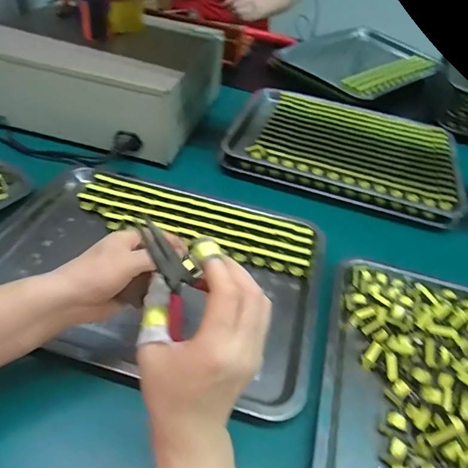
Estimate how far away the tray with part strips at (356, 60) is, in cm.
100.4
